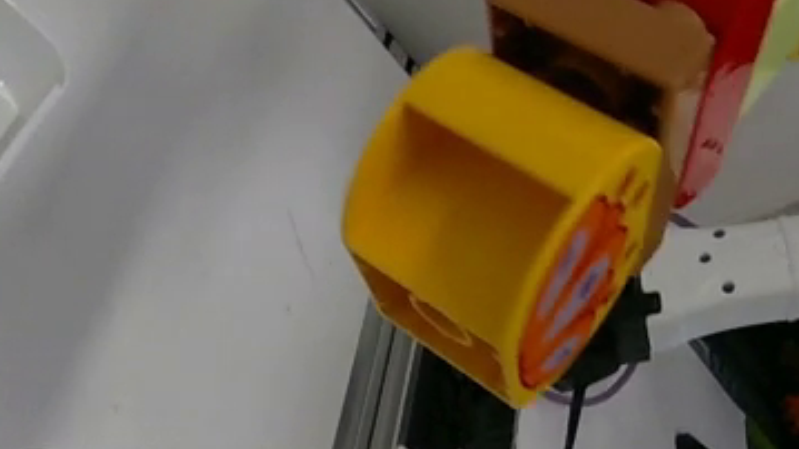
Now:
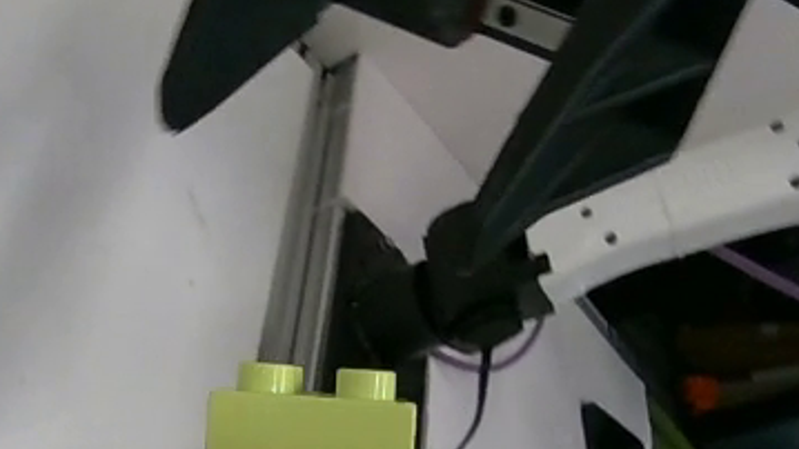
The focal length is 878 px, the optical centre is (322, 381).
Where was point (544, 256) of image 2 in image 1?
[655, 295]
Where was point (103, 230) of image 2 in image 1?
[203, 256]
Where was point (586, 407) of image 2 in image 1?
[680, 438]
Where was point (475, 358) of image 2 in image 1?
[567, 395]
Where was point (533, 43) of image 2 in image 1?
moved
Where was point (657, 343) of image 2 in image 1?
[758, 358]
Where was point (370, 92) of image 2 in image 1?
hidden
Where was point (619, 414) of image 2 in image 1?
[715, 445]
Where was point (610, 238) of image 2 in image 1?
[728, 288]
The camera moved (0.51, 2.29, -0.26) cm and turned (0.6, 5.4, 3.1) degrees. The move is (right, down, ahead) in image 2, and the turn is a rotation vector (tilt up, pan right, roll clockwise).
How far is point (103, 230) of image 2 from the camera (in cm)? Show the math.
In image 1: (203, 256)
Lens distortion: small
With the camera's turn undone = (203, 256) rotated by (-0.6, -5.4, -3.1) degrees = (111, 272)
Shift in y = 272 - 230 = 42 px
Pixels from centre = 272 - 381 = -109 px
Depth = (focal length * move down - pixels from centre * move ahead) / shift = (878 * 2.29 - (-109) * (-0.26)) / 42 = (2010.62 - 28.34) / 42 = 1982.28 / 42 = 47.2 cm
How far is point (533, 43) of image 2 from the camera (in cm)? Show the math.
In image 1: it moved, so can't triangulate
Depth by eye: about 23.0 cm
